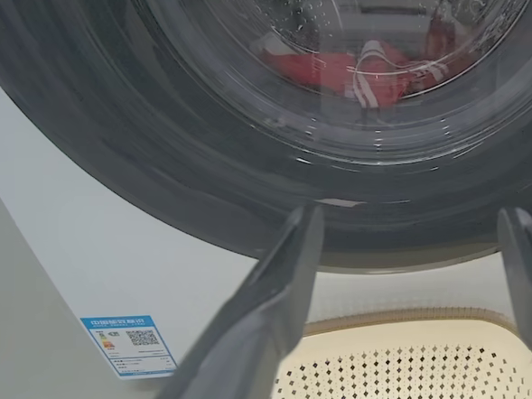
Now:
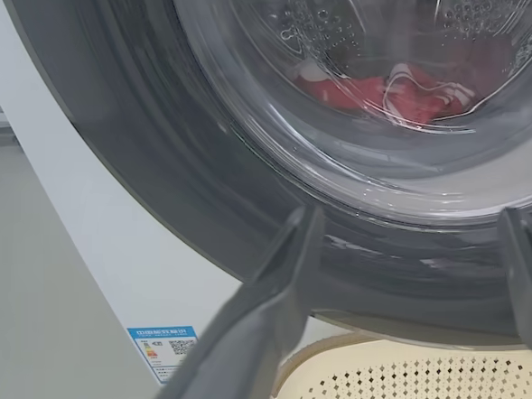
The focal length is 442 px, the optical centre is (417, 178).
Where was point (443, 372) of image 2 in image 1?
[416, 360]
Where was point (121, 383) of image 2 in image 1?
[78, 376]
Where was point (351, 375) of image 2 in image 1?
[320, 365]
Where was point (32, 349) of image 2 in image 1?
out of view
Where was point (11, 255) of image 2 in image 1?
out of view
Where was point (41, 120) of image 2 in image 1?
out of view
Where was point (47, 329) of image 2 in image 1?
out of view
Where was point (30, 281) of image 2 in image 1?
out of view
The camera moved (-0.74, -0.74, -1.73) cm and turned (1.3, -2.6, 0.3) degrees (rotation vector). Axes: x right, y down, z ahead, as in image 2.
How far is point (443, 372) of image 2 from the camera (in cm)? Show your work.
Match in image 1: (416, 360)
Lens distortion: small
Corrected for the turn = (416, 360) rotated by (-1.3, 2.6, -0.3) degrees = (437, 372)
Parallax in x = 437 - 443 = -6 px, too small to triangulate
Depth ≈ 46.1 cm
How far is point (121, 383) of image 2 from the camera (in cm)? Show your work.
Match in image 1: (78, 376)
Lens distortion: too large to triangulate
Depth ≈ 51.6 cm
